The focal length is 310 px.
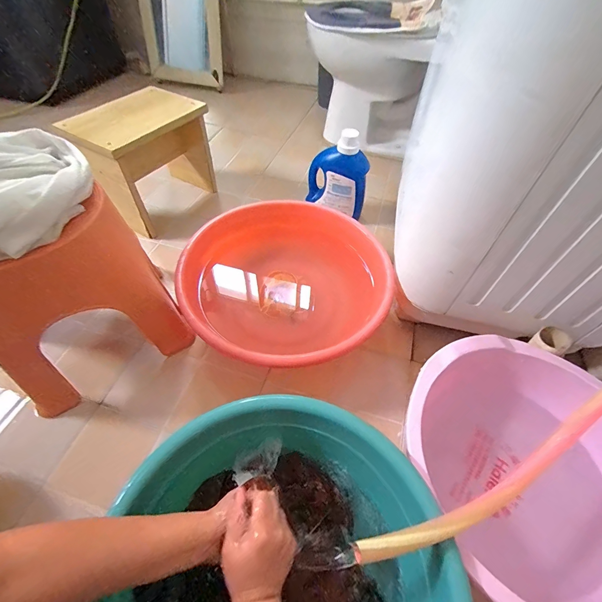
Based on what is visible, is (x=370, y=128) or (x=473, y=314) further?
(x=370, y=128)

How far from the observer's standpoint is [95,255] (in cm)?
52.5

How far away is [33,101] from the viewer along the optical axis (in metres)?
1.39

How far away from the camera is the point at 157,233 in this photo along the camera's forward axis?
1017mm

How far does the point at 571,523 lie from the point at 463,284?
429 millimetres

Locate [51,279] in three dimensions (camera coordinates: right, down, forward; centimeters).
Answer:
(-39.4, -3.4, 49.6)

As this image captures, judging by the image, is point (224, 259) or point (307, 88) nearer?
point (224, 259)

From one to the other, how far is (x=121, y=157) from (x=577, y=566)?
1.16m

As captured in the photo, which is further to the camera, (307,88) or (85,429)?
(307,88)

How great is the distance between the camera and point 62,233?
1.489 feet

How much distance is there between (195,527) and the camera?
14.47 inches

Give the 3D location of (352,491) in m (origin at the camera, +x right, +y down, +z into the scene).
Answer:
(0.084, 0.311, 0.510)

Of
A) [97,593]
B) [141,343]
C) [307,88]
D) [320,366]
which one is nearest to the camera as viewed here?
[97,593]

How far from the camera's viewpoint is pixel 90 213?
0.49m

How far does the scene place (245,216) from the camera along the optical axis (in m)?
0.79

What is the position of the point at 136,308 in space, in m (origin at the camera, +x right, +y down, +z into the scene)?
(-0.360, 0.017, 0.684)

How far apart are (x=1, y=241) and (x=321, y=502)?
0.58m

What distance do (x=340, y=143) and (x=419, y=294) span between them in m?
0.48

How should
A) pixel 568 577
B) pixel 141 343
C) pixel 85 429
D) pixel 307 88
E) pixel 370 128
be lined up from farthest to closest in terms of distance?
pixel 307 88
pixel 370 128
pixel 141 343
pixel 85 429
pixel 568 577

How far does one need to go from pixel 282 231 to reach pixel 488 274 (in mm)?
483

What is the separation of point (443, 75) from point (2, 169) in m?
0.72

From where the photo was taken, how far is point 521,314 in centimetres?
60.0

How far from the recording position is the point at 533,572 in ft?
1.52
